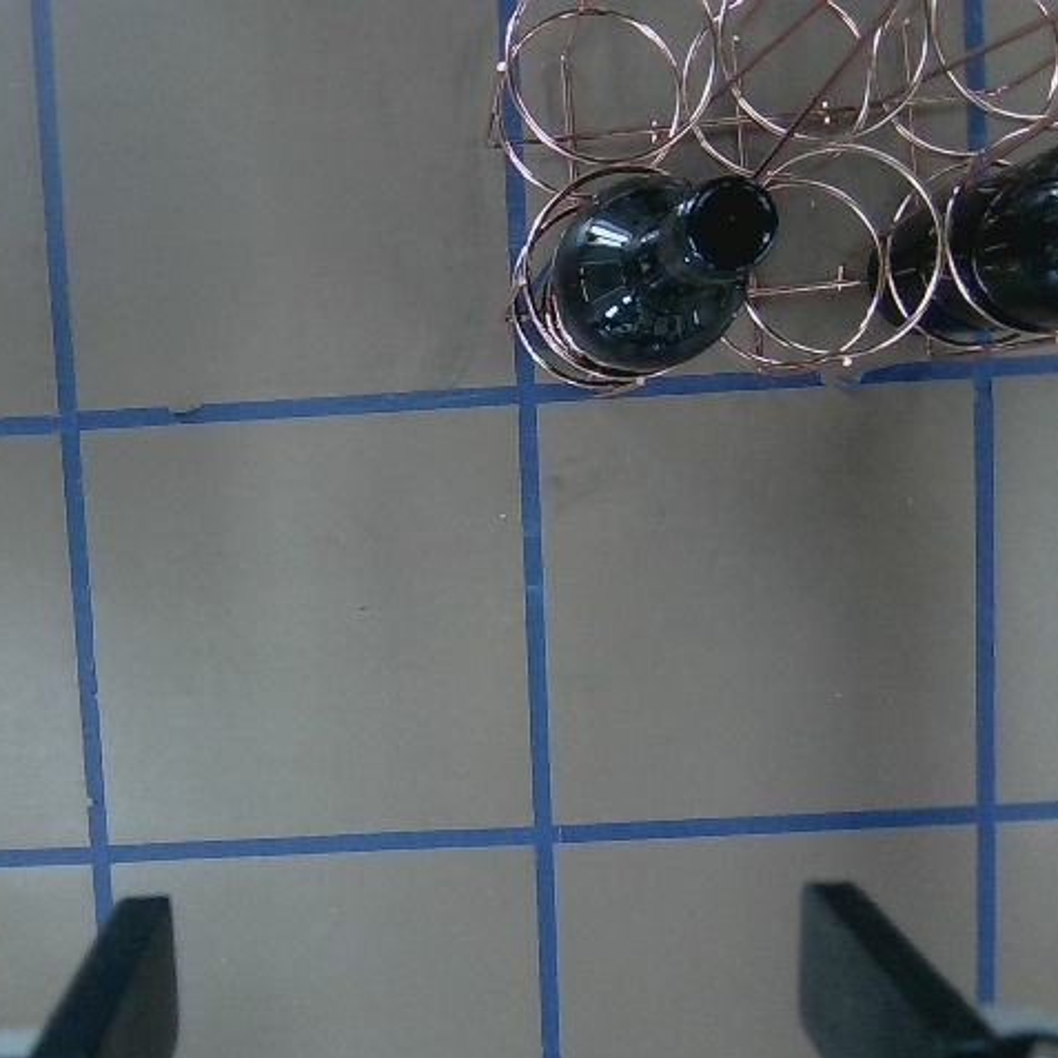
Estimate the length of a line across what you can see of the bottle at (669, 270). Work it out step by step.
Physical size ≈ 7.0 cm
Endpoints: (571, 223), (741, 305)
Size in pixels = √((741 - 571)² + (305 - 223)²) = 189 px
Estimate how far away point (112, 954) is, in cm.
12.5
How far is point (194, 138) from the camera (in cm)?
53.6
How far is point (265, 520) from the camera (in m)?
0.551
